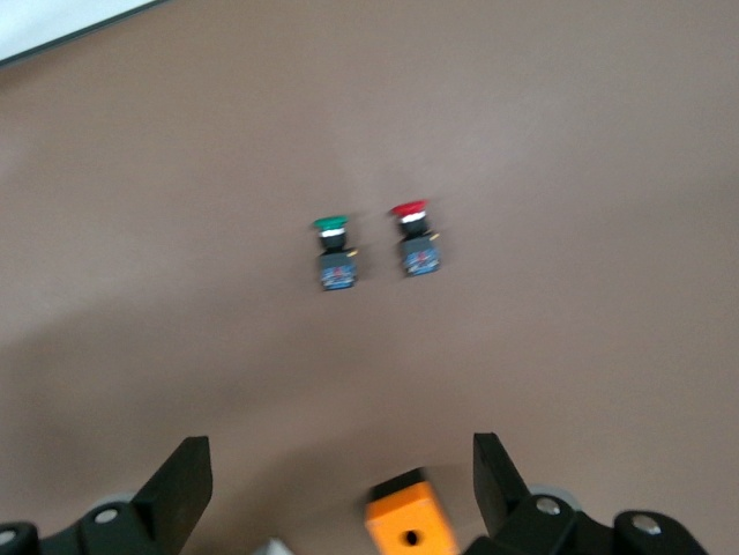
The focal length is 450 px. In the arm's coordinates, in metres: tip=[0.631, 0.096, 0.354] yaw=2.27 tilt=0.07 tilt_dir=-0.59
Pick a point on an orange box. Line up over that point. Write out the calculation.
Orange box: at (407, 523)
Going straight down, the gripper lands at: (380, 288)
Offset right in the picture ≈ 0.030 m
Offset up in the picture ≈ -0.255 m
Picture right, in the arm's axes = (cos(yaw), sin(yaw)) = (cos(2.27), sin(2.27)) = (-0.644, 0.765)
Picture up, in the arm's axes = (-sin(yaw), cos(yaw)) = (-0.765, -0.644)
Move = offset right × picture right + offset up × picture up = 0.030 × (-0.644, 0.765) + (-0.255) × (-0.765, -0.644) = (0.176, 0.187) m
Target = tip + move = (0.631, 0.096) + (0.176, 0.187) = (0.807, 0.283) m
Distance to move = √(0.176² + 0.187²) = 0.257 m
Lined up before the move (within 0.02 m)? 0.257 ≥ 0.02, so no
